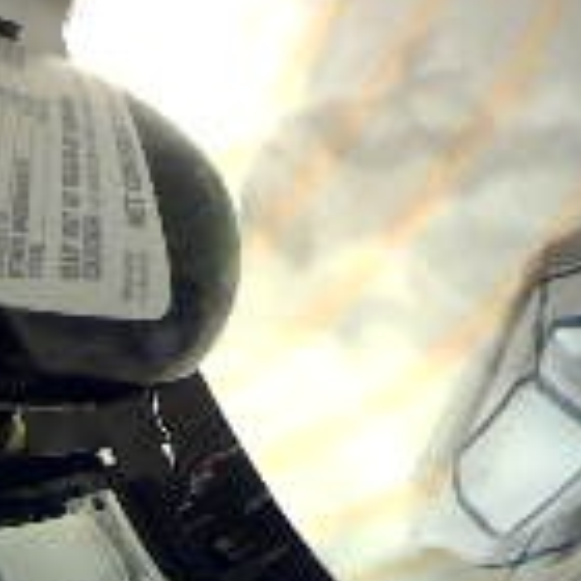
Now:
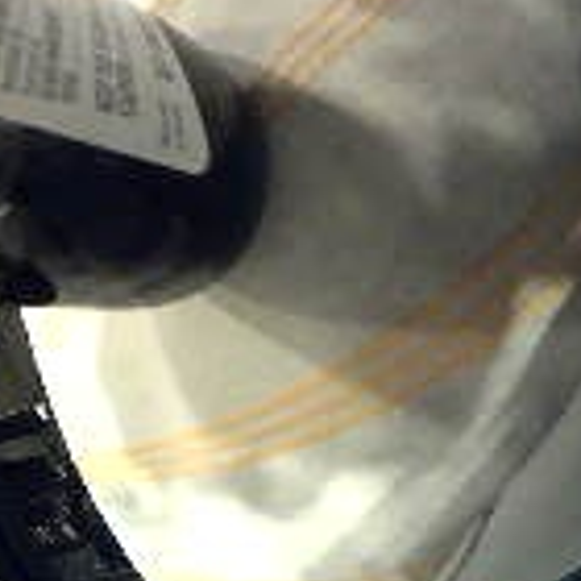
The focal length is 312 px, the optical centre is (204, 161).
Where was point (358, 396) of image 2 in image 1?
[429, 372]
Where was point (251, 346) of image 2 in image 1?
[382, 359]
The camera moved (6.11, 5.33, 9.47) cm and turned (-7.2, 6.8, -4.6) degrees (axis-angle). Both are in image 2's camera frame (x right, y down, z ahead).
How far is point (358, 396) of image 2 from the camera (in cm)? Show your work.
Same point in image 1: (429, 372)
Lens distortion: too large to triangulate
Estimated depth ≈ 5.1 cm
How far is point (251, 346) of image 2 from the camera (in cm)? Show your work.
Same point in image 1: (382, 359)
Lens distortion: too large to triangulate
Estimated depth ≈ 6.8 cm
